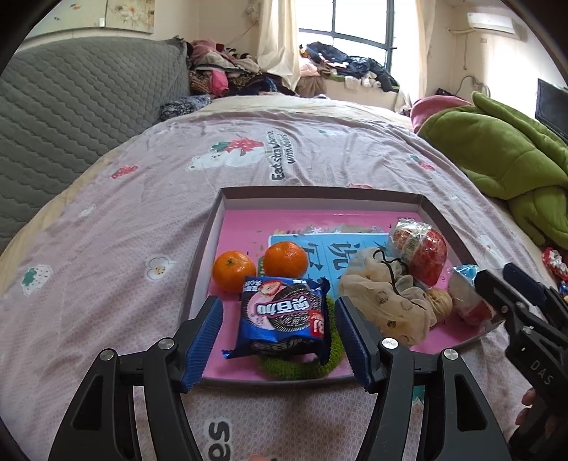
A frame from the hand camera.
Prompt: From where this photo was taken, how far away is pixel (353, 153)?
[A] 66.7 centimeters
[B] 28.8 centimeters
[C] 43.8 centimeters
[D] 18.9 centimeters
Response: [C]

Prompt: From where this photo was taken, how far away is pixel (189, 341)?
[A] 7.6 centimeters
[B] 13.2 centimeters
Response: [A]

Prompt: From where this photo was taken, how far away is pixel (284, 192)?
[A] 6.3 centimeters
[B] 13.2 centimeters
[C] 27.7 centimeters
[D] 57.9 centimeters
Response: [C]

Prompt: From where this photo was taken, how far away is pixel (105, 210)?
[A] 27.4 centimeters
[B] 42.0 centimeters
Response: [A]

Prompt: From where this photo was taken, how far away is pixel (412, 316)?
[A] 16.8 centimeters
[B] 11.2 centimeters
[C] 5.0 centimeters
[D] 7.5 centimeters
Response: [B]

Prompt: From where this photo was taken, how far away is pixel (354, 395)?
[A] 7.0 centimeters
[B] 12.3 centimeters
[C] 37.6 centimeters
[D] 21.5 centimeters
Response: [B]

